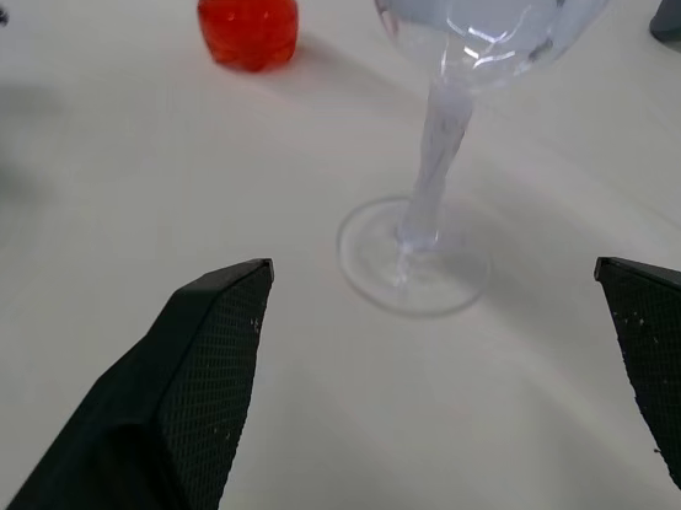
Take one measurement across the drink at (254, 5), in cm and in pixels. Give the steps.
Actual size ≈ 5.6 cm
Opposite edges: (199, 5), (296, 5)
Size in the image = 296 - 199 = 97 px
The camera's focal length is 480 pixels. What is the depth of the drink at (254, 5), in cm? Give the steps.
Distance = focal length * actual size / size in the image = 480 * 5.6 / 97 = 27.7 cm
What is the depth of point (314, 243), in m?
0.205
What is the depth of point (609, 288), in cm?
9.7
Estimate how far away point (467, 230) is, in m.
0.219
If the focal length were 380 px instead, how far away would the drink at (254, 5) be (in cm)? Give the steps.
Distance = focal length * actual size / size in the image = 380 * 5.6 / 97 = 21.9 cm
